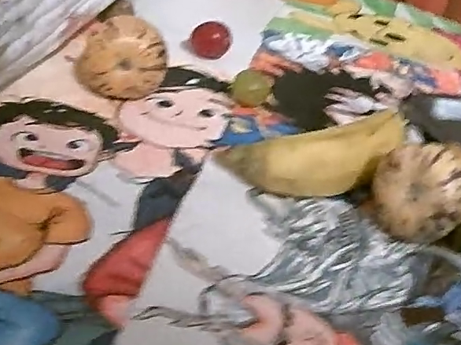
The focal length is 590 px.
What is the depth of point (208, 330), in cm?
21.4
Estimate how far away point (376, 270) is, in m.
0.270
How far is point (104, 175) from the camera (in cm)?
28.6
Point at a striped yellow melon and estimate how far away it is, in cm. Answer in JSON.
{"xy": [436, 192], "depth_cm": 27.2}
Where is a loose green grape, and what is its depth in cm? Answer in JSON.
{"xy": [251, 87], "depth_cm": 37.4}
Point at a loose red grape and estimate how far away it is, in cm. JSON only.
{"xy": [209, 40], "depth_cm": 43.4}
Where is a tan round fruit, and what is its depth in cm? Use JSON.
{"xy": [123, 56], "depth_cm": 33.3}
